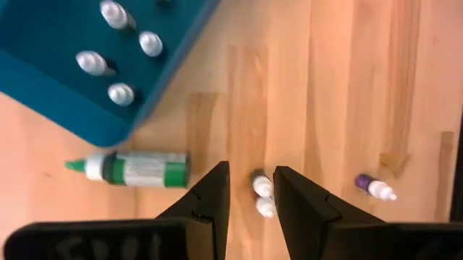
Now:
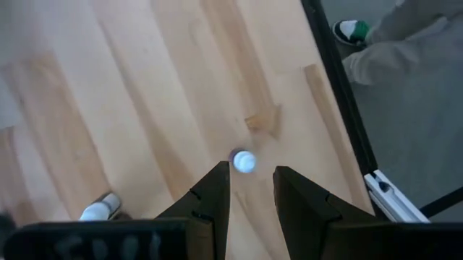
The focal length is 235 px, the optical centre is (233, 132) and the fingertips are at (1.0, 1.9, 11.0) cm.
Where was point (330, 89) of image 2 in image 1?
[458, 158]
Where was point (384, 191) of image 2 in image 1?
out of view
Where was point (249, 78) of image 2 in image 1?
[397, 126]
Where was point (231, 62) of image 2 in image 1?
[390, 107]
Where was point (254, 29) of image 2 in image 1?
[419, 88]
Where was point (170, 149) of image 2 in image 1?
[317, 154]
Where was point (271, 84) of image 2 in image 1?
[412, 135]
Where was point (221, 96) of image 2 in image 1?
[371, 130]
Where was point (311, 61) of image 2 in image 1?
[451, 128]
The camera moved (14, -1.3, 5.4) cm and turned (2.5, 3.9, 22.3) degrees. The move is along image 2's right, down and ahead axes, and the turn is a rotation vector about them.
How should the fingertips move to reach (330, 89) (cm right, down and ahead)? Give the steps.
Match in image 1: (458, 158)
Lens distortion: small
Without the rotation = (458, 158) rotated by (-2.5, -3.9, -22.3) degrees = (425, 87)
Shift in x = 425 − 330 = 95 px
Pixels from centre = 425 − 233 = 192 px
Depth = (focal length × move right − pixels from centre × move ahead) / shift = (235 × 14 − 192 × 5.4) / 95 = (3290 − 1036.8) / 95 = 2253.2 / 95 = 23.7 cm
Right of the camera = (x − centre x) × depth / focal length = (330 − 233) × 23.7 / 235 = 9.8 cm
Down from the camera = (y − centre y) × depth / focal length = (89 − 132) × 23.7 / 235 = -4.3 cm
From the fingertips = (right, down, depth) − fingertips = (9.8, -4.3, 23.7) − (1.0, 1.9, 11.0) = (8.8, -6.2, 12.7) cm
Between the fingers? no
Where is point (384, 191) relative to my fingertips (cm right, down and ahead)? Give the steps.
Match in image 1: out of view, so can't triangulate
Depth ≈ 24.7 cm
Right of the camera ≈ 16.1 cm
Down from the camera ≈ 6.3 cm
From the fingertips = (right, down, depth) − fingertips = (16.1, 6.3, 24.7) − (1.0, 1.9, 11.0) = (15.1, 4.4, 13.7) cm
Between the fingers? no
